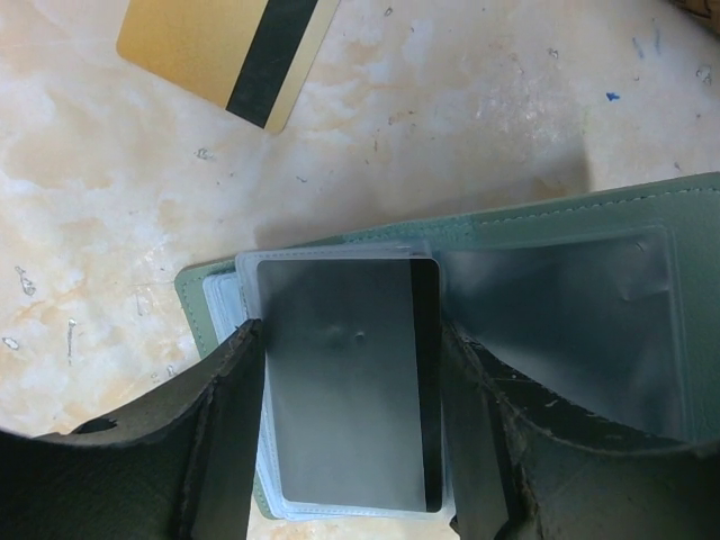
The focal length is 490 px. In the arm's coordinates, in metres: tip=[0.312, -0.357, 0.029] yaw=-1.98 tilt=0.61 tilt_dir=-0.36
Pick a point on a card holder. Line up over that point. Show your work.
Card holder: pixel (708, 215)
Where the gripper would land: (354, 332)
Error right in the image ≈ 0.085 m
Error up in the image ≈ 0.040 m
Image right, in the arm's axes = (cos(yaw), sin(yaw)) = (cos(-1.98), sin(-1.98)) = (-0.398, -0.917)
Image up, in the arm's axes = (-sin(yaw), cos(yaw)) = (0.917, -0.398)
Move = error right × image right + error up × image up = 0.085 × (-0.398, -0.917) + 0.040 × (0.917, -0.398) = (0.003, -0.094) m
Goal = tip + move = (0.312, -0.357) + (0.003, -0.094) = (0.315, -0.451) m
Length of the move = √(0.003² + (-0.094)²) = 0.094 m
Lined up already (within 0.02 m)? 0.094 ≥ 0.02, so no
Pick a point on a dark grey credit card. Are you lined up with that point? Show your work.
Dark grey credit card: pixel (347, 372)
Where the gripper would land: (354, 332)
Error right in the image ≈ -0.003 m
Error up in the image ≈ -0.013 m
Image right, in the arm's axes = (cos(yaw), sin(yaw)) = (cos(-1.98), sin(-1.98)) = (-0.398, -0.917)
Image up, in the arm's axes = (-sin(yaw), cos(yaw)) = (0.917, -0.398)
Move = error right × image right + error up × image up = -0.003 × (-0.398, -0.917) + (-0.013) × (0.917, -0.398) = (-0.011, 0.008) m
Goal = tip + move = (0.312, -0.357) + (-0.011, 0.008) = (0.301, -0.349) m
Length of the move = √((-0.011)² + 0.008²) = 0.014 m
Lined up (within 0.02 m)? 0.014 < 0.02, so yes
